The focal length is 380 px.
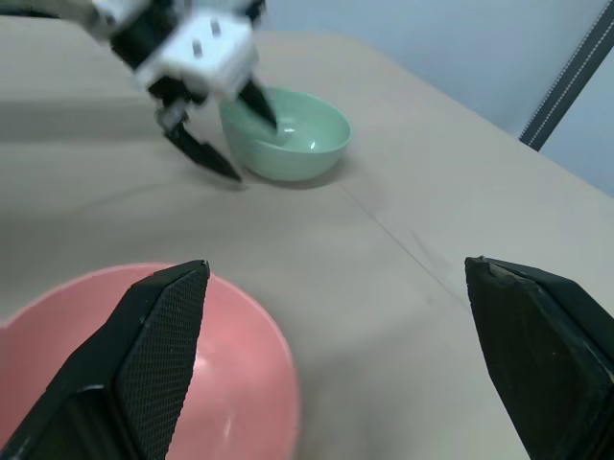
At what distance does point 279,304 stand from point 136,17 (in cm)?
20.9

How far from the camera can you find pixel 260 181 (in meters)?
0.356

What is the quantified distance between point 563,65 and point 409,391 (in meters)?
0.874

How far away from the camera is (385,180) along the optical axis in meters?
0.410

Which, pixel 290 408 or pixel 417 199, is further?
pixel 417 199

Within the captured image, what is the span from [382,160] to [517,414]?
38.2cm

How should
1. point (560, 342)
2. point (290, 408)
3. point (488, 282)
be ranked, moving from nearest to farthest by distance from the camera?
point (560, 342) < point (488, 282) < point (290, 408)

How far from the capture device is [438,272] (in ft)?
1.083

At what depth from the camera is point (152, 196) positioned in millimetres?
310

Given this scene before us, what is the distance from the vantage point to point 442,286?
32.0 cm

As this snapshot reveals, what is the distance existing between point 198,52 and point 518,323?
234mm

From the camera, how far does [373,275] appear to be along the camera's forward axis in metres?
0.311

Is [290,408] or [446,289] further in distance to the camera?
[446,289]

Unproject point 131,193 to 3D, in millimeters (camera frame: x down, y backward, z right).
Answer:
(-30, -307, -139)

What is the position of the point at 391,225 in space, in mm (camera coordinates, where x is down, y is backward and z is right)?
(-4, -361, 86)

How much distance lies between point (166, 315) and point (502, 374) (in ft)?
0.235

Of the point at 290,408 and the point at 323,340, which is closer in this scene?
the point at 290,408

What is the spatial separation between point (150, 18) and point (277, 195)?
169 mm

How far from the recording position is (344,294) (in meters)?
0.289

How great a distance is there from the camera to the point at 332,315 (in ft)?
0.892

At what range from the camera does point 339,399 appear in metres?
0.229

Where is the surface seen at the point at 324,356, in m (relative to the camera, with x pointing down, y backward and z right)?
(0.083, -0.246, 0.015)

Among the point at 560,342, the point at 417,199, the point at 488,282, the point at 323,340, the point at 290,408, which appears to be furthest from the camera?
the point at 417,199
